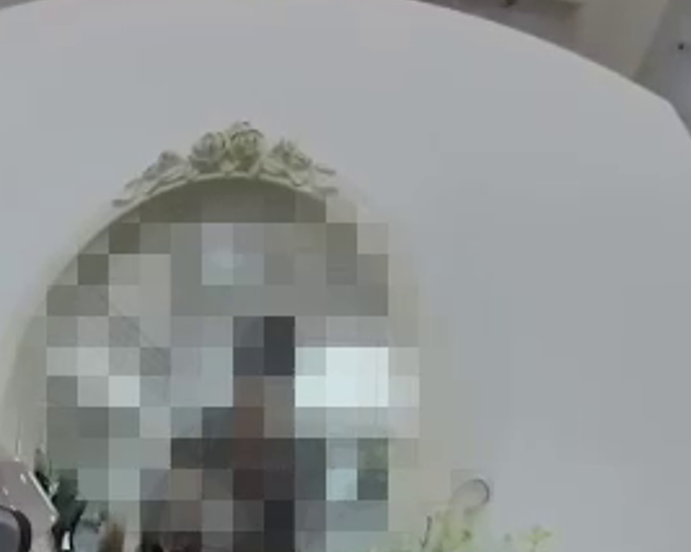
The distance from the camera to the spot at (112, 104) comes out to 68.9 centimeters.
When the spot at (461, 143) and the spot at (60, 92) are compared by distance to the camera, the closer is the spot at (461, 143).
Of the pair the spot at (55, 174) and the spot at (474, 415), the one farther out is the spot at (55, 174).
